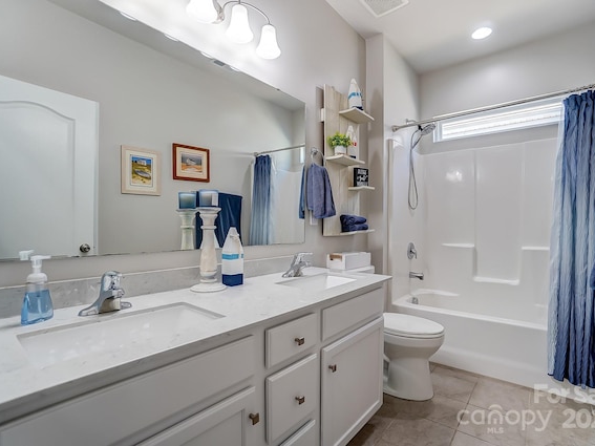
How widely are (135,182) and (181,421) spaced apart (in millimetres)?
846

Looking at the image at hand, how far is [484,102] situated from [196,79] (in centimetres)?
271

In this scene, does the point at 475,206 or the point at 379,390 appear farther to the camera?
the point at 475,206

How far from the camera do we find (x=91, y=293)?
3.50ft

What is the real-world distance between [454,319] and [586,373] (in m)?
0.77

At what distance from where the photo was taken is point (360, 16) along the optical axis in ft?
7.50

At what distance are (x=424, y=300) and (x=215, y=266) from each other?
2.30m

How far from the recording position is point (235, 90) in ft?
5.11

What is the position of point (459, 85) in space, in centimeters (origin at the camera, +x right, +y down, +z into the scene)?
(161, -137, 299)

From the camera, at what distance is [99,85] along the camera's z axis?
1104 millimetres

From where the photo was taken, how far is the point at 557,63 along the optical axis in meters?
2.51

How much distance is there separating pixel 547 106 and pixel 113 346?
135 inches

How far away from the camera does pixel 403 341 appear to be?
73.8 inches

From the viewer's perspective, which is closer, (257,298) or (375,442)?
(257,298)

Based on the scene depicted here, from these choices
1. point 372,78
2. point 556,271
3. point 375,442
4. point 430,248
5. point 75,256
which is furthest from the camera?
point 430,248

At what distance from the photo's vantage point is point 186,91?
1358 mm

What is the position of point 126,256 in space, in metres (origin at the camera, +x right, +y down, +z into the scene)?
(-0.65, 0.13, 1.18)

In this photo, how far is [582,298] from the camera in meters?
1.88

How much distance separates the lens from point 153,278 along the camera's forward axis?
4.03 ft

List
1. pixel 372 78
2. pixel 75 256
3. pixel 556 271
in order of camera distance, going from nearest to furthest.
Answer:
1. pixel 75 256
2. pixel 556 271
3. pixel 372 78

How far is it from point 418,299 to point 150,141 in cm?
256

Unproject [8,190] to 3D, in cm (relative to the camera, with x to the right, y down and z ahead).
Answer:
(-86, -10, 93)

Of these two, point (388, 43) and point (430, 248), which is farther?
point (430, 248)
